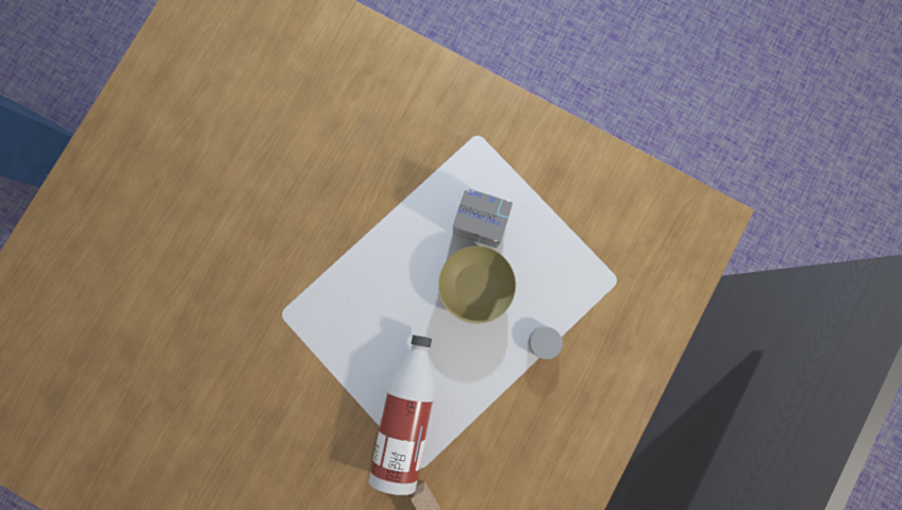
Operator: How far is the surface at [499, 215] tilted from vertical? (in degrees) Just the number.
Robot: 90
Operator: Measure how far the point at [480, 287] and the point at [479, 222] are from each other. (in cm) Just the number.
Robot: 12
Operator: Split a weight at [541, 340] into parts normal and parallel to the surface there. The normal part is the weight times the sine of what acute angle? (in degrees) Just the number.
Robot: 90
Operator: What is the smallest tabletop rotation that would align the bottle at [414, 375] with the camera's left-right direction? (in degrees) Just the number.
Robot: 79
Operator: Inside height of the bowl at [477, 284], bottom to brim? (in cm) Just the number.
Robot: 3
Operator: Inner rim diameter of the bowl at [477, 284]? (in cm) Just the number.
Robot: 11
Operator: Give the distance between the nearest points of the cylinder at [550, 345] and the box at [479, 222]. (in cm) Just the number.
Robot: 14
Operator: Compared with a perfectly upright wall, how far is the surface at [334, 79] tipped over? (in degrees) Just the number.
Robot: 90
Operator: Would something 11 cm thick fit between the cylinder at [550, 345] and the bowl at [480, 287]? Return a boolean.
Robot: false
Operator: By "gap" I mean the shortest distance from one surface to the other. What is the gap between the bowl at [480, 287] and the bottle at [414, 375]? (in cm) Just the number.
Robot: 5
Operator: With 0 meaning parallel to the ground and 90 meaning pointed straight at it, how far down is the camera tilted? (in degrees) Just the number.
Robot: 84
